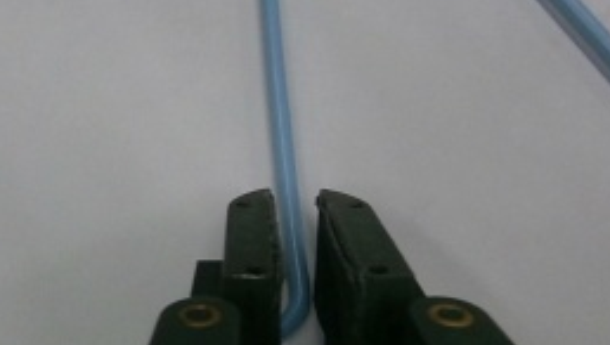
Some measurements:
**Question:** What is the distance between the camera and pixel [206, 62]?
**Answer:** around 0.124 m

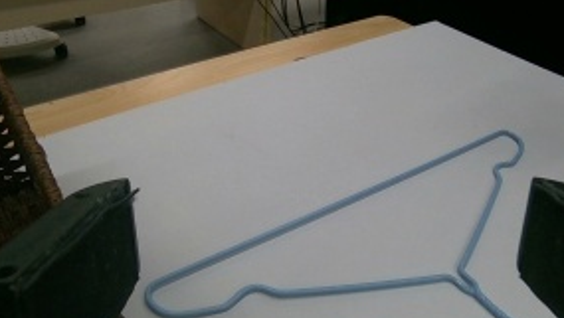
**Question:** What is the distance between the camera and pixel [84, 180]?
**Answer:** around 0.356 m

